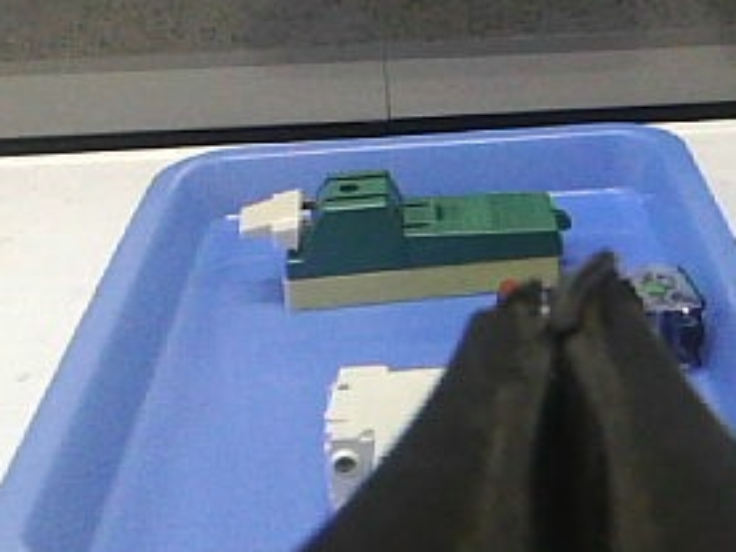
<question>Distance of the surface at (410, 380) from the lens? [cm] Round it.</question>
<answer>I'd say 45 cm.</answer>
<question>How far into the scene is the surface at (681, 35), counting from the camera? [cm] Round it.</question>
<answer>It's roughly 72 cm from the lens.</answer>
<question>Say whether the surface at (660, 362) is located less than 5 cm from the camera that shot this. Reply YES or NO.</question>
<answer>NO</answer>
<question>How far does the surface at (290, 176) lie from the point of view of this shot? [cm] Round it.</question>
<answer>Maybe 66 cm.</answer>
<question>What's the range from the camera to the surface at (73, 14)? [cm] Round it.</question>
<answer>Roughly 74 cm.</answer>
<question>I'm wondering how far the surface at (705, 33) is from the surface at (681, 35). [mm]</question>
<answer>Roughly 14 mm in a straight line.</answer>
